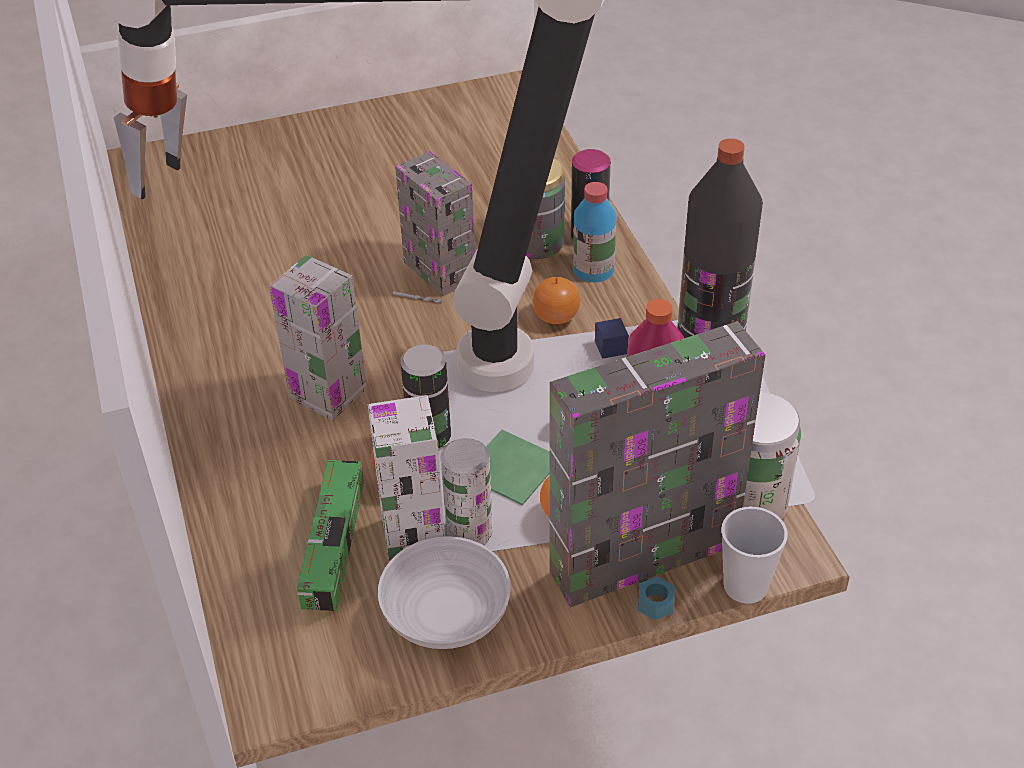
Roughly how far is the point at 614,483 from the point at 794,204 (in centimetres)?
192.2

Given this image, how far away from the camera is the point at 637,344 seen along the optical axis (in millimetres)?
1631

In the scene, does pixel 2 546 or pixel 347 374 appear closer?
pixel 347 374

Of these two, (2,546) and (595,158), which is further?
(2,546)

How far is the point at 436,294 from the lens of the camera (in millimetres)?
1912

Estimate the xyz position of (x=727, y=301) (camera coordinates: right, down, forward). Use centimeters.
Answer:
(26.5, -10.1, 172.1)

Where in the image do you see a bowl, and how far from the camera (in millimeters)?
[444, 592], 1545 millimeters

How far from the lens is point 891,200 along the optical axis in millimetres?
3192

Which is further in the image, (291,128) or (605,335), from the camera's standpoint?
(291,128)

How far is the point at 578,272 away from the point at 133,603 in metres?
1.039

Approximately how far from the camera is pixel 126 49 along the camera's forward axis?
1.581m

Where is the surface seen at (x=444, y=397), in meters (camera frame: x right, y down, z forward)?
(-0.080, 0.016, 1.652)

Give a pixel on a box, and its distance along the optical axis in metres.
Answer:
(407, 471), 1.479 metres

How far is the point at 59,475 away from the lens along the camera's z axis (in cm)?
263.2

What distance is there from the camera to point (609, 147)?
3.362 metres

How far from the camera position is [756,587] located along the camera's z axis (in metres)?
1.506

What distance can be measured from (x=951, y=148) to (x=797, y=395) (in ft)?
3.145

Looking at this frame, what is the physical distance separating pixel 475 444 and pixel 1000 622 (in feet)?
4.078

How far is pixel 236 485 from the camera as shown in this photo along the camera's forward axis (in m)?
1.669
